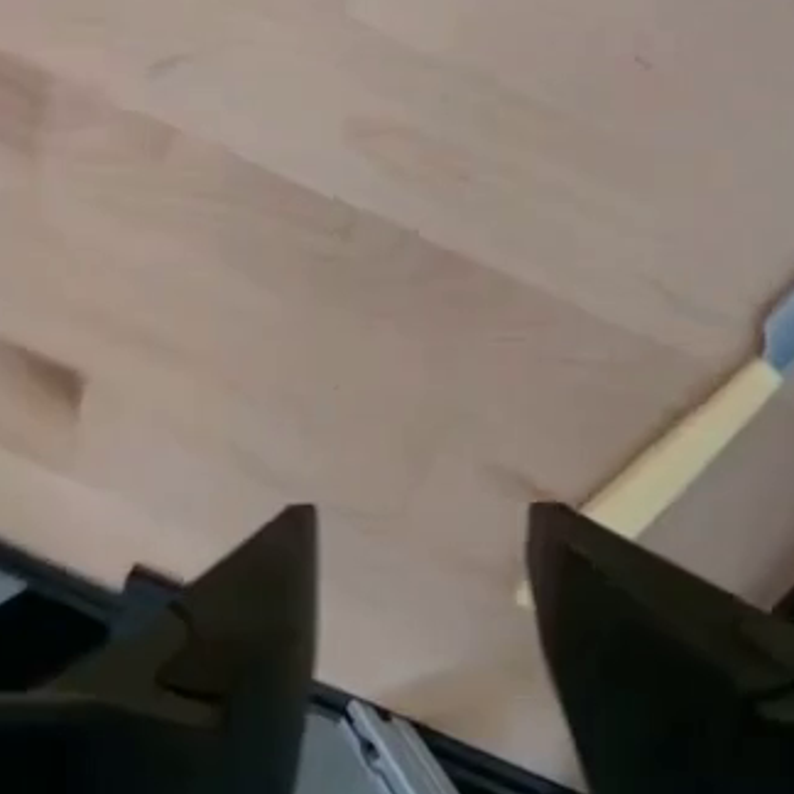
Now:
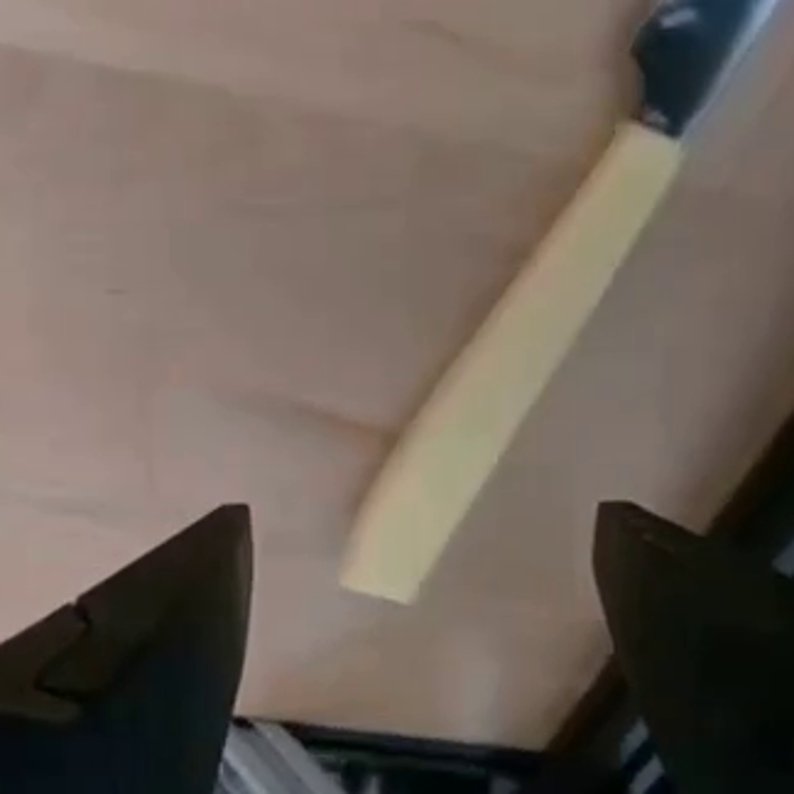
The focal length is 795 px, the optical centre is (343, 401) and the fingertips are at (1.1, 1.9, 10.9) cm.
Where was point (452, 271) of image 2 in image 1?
[635, 416]
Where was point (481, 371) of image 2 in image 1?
[636, 481]
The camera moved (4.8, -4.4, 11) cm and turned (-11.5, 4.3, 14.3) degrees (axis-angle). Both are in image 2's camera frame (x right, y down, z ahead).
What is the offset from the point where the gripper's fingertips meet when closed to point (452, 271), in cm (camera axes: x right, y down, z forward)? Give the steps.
Same point in image 1: (635, 416)
Lens distortion: small
With the camera's turn undone = (635, 416) rotated by (11.5, -4.3, -14.3) degrees = (551, 192)
Parallax in x = 551 − 452 = 99 px
Pixels from centre = 551 − 343 = 208 px
Depth = (focal length × move right − pixels from centre × move ahead) ÷ parallax = (795 × 4.8 − 208 × 11) ÷ 99 = (3816 − 2288) ÷ 99 = 1528 ÷ 99 = 15.4 cm
Right of the camera = (x − centre x) × depth ÷ focal length = (452 − 343) × 15.4 ÷ 795 = 2.1 cm
Down from the camera = (y − centre y) × depth ÷ focal length = (271 − 401) × 15.4 ÷ 795 = -2.5 cm
From the fingertips = (right, down, depth) − fingertips = (2.1, -2.5, 15.4) − (1.1, 1.9, 10.9) = (1.0, -4.4, 4.5) cm
If I closed now, would that point be between the fingertips? no
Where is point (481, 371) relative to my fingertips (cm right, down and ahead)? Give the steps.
Same point in image 1: (636, 481)
Lens distortion: small
With the camera's turn undone = (636, 481) rotated by (11.5, -4.3, -14.3) degrees = (563, 256)
Parallax in y = 256 − 371 = -115 px
Pixels from centre = 256 − 401 = -145 px
Depth = (focal length × move down − pixels from centre × move ahead) ÷ parallax = (795 × (-4.4) − (-145) × 11) ÷ (-115) = (-3498 − (-1595)) ÷ (-115) = -1903 ÷ (-115) = 16.5 cm
Right of the camera = (x − centre x) × depth ÷ focal length = (481 − 343) × 16.5 ÷ 795 = 2.9 cm
Down from the camera = (y − centre y) × depth ÷ focal length = (371 − 401) × 16.5 ÷ 795 = -0.6 cm
From the fingertips = (right, down, depth) − fingertips = (2.9, -0.6, 16.5) − (1.1, 1.9, 10.9) = (1.8, -2.5, 5.6) cm
If I closed now, would that point be between the fingertips? no
